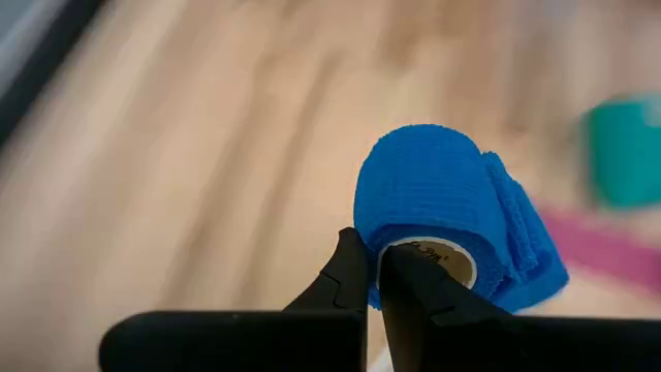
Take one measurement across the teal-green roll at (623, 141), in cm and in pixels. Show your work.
True size: about 10.7 cm
Edge pixels: (623, 99), (623, 208)
Apparent size = 208 - 99 = 109 px
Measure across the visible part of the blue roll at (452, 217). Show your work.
True size: about 6.2 cm
Edge pixels: (354, 215), (540, 220)
Apparent size = sqrt((540 - 354)^2 + (220 - 215)^2) = 186 px
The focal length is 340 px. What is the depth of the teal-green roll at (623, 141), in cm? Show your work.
Distance = focal length * true size / apparent size = 340 * 10.7 / 109 = 33.4 cm
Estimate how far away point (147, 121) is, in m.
0.270
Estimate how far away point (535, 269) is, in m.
0.103
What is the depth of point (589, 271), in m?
0.302
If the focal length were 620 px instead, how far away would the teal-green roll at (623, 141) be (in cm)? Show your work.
Distance = focal length * true size / apparent size = 620 * 10.7 / 109 = 60.9 cm
